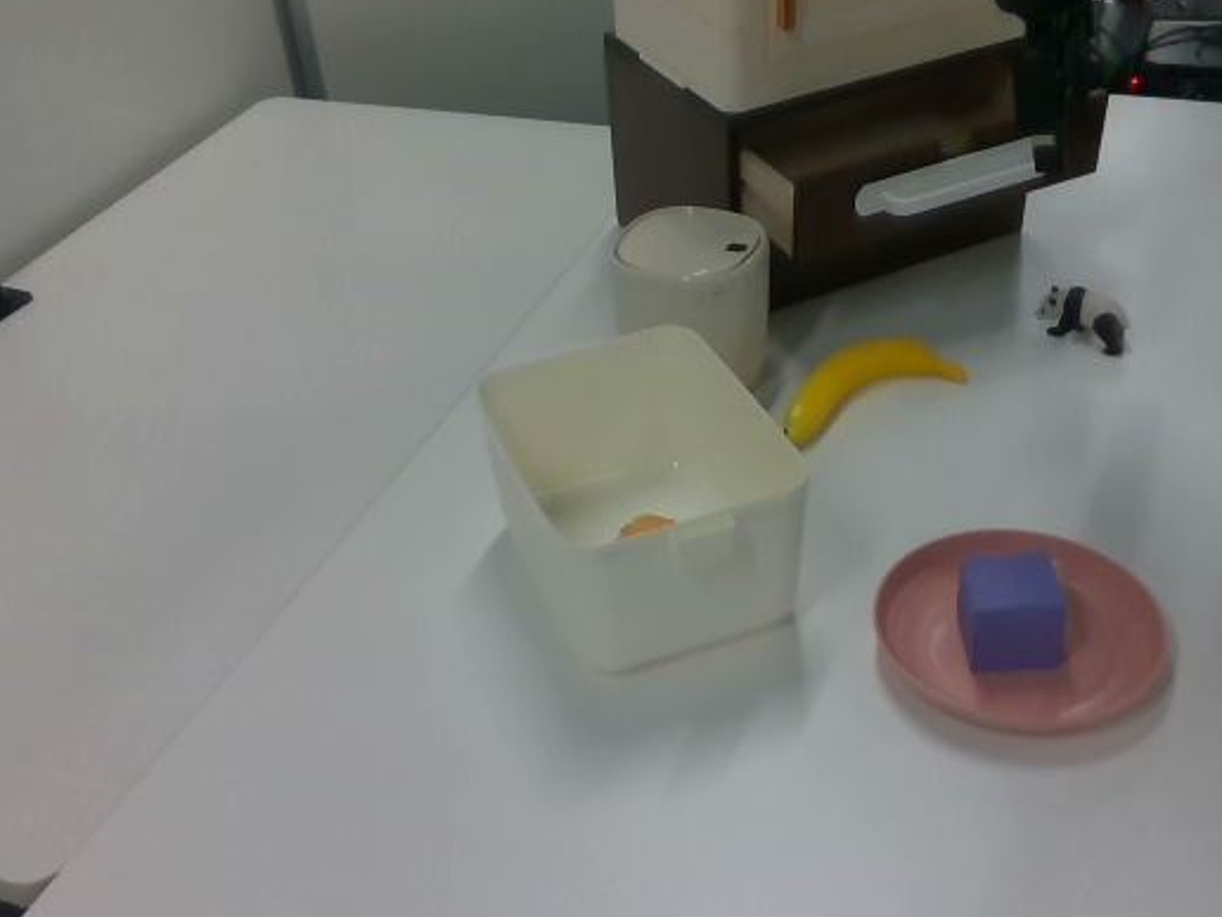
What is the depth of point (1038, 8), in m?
0.989
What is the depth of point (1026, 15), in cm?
99.7
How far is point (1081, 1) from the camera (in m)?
0.986
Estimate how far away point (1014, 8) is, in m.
1.000
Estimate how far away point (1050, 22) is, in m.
0.993
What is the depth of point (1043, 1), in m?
0.985
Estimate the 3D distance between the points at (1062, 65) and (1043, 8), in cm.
5.1
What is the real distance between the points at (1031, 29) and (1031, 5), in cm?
1.7
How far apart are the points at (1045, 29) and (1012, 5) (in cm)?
2.8
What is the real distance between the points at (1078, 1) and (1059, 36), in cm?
2.9
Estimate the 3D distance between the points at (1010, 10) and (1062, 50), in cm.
4.8
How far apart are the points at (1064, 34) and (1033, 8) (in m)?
0.041
